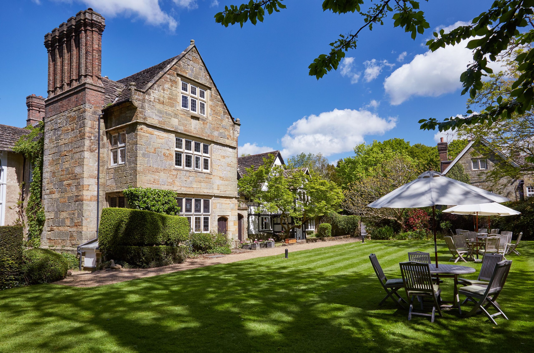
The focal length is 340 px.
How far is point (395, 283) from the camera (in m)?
7.039
